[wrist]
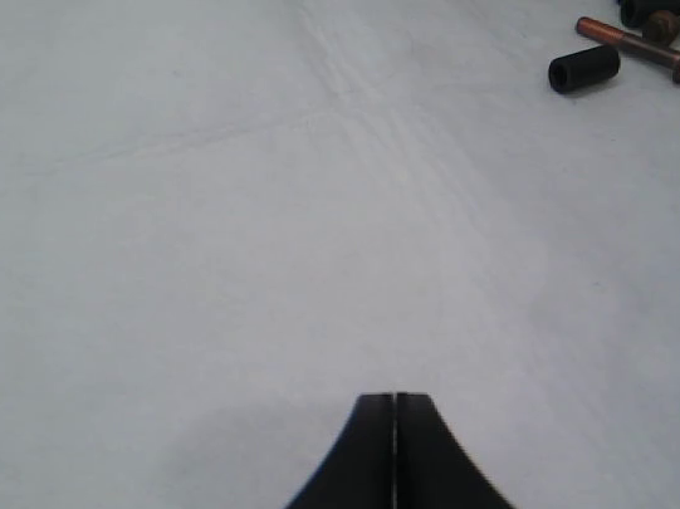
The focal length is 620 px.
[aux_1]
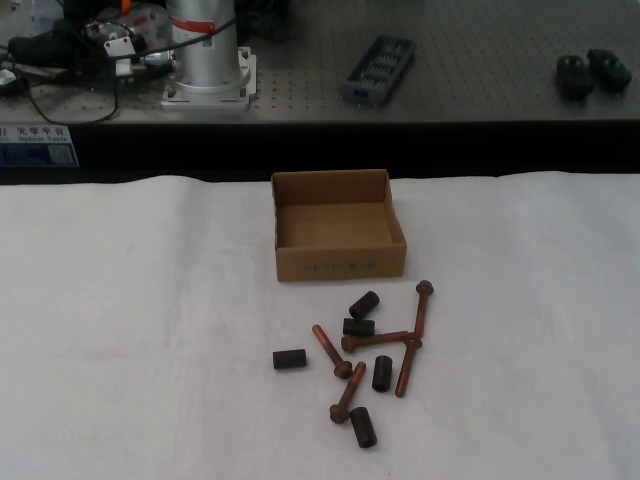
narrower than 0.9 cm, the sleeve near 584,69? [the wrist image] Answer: nope
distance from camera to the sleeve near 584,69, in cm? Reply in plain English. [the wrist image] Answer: From where the picture was taken, the sleeve near 584,69 is about 33.0 cm away.
